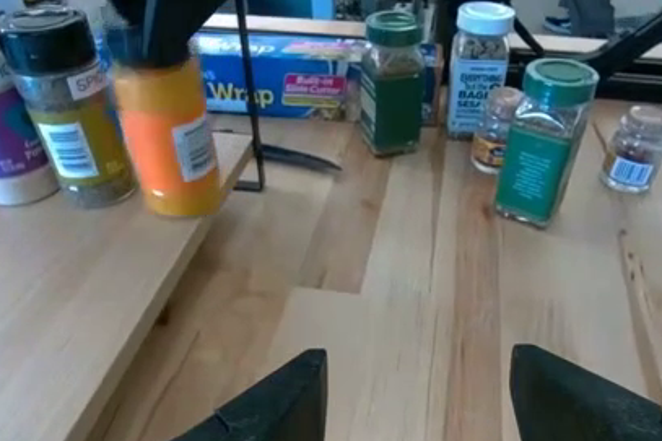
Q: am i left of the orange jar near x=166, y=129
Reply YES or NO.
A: NO.
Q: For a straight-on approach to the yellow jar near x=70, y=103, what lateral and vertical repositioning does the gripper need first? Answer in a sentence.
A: 6.6 inches to the left and 1.9 inches up should do it.
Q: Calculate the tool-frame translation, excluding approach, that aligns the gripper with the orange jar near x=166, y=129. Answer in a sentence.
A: In the gripper frame, pointing the fingers straight at the orange jar near x=166, y=129 calls for a shift of 4.7 inches to the left and 1.3 inches up.
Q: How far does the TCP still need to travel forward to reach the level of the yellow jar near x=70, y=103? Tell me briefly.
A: Something like 7.8 inches.
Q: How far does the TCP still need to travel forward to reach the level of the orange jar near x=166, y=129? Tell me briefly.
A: Close to 7.7 inches.
